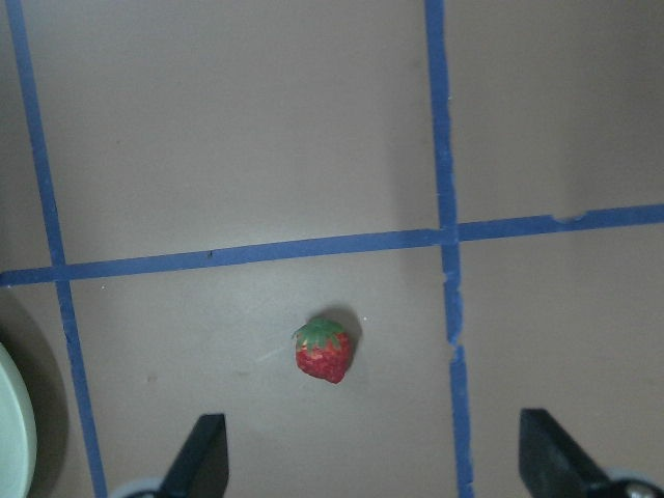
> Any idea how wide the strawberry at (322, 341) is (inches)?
About 1.2 in.
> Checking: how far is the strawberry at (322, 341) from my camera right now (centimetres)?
About 26.3 cm.
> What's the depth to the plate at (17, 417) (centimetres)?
About 29.9 cm.
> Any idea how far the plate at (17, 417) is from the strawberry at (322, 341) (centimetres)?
About 20.3 cm.
